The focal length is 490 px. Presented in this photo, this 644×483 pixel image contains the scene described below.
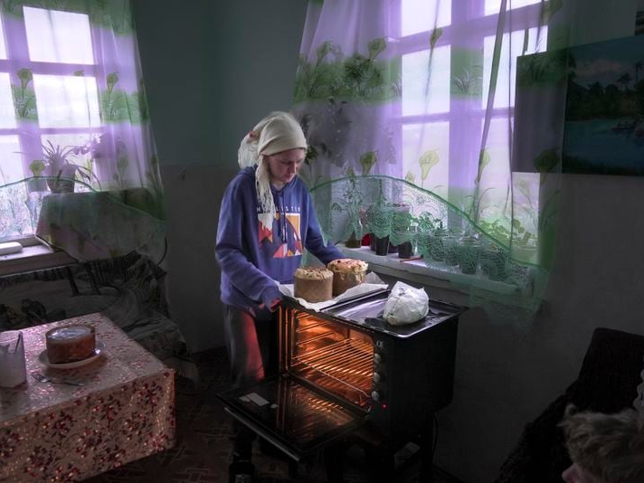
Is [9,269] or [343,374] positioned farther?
[9,269]

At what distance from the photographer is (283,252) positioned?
7.57 ft

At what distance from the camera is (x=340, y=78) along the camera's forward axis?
2.43 metres

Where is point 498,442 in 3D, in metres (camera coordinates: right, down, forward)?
(0.82, 0.93, 2.29)

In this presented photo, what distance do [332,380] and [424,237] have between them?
2.45 feet

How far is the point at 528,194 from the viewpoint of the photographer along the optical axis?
189cm

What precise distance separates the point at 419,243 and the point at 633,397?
1011mm

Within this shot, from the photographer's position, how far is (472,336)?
233cm

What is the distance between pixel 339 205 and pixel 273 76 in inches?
49.4

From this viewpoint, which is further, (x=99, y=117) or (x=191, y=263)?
(x=191, y=263)

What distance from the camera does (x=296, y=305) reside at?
79.2 inches

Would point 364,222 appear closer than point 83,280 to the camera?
Yes

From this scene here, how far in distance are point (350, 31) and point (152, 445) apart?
198cm

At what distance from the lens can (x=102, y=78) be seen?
3.15 metres

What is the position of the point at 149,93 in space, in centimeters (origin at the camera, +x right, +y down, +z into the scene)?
(-126, -108, 359)

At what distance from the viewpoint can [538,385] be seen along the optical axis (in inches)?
82.8

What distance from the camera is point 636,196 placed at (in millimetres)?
1740

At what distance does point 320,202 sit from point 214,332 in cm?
200

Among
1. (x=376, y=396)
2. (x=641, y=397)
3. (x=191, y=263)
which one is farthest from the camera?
(x=191, y=263)

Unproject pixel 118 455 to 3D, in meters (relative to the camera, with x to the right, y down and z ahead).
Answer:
(-0.62, 0.65, 1.50)

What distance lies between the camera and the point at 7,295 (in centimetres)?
297

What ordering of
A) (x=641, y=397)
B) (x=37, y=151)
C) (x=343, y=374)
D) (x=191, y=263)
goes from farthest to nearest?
(x=191, y=263)
(x=37, y=151)
(x=343, y=374)
(x=641, y=397)

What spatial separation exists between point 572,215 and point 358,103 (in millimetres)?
1076
